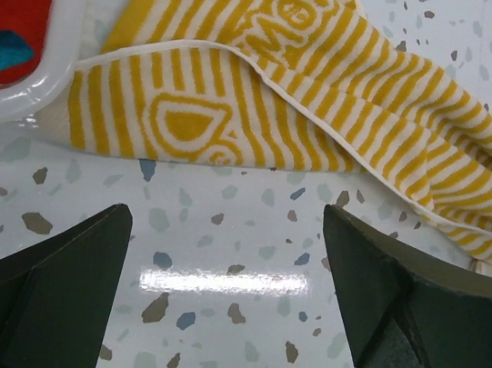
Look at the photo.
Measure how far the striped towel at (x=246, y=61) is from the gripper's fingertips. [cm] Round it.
roughly 17 cm
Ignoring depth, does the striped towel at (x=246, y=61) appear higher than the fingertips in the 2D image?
yes
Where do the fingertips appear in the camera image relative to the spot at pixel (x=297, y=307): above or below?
above
